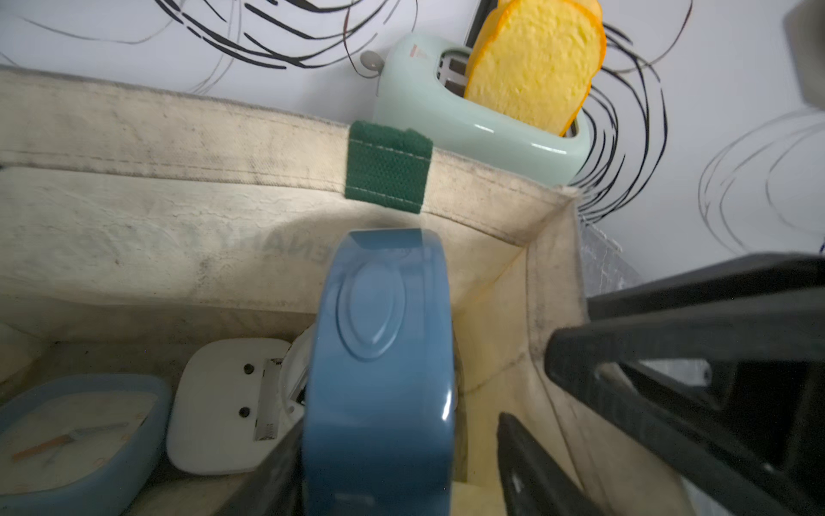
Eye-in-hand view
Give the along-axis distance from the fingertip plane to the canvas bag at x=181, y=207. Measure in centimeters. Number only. 5.6
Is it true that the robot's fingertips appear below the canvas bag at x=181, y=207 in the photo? yes
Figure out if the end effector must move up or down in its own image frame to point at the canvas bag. up
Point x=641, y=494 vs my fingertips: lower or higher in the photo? lower
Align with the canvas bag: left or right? left
